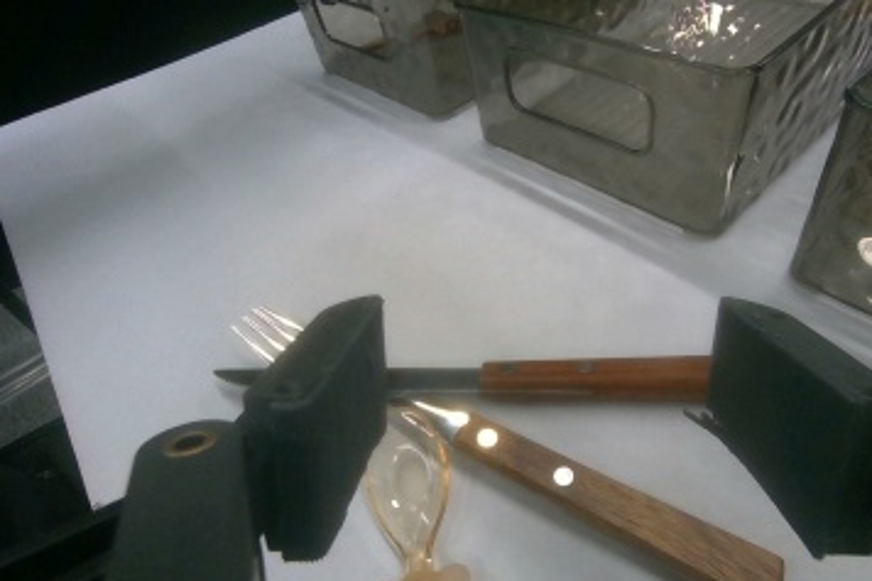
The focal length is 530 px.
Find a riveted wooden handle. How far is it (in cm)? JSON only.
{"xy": [706, 552], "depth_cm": 14.1}
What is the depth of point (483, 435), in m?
0.171
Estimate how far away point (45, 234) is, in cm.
31.2
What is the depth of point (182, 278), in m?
0.266
